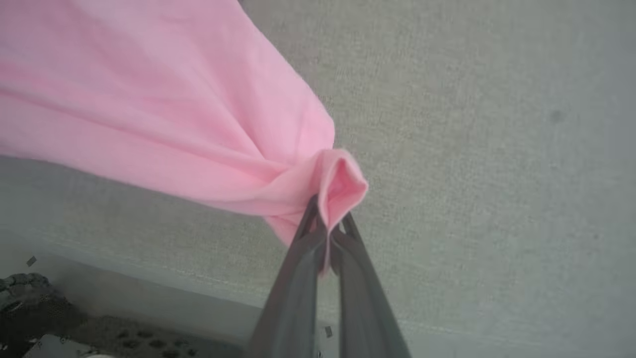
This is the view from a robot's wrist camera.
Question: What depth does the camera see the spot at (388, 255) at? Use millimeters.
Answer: 164

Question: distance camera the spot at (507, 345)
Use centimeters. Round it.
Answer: 17

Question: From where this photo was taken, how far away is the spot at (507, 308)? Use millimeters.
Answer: 165

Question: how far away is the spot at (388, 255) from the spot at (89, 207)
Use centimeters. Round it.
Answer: 20

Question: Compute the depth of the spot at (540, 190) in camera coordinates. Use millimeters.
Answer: 173

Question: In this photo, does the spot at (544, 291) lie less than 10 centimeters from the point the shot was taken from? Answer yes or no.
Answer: no

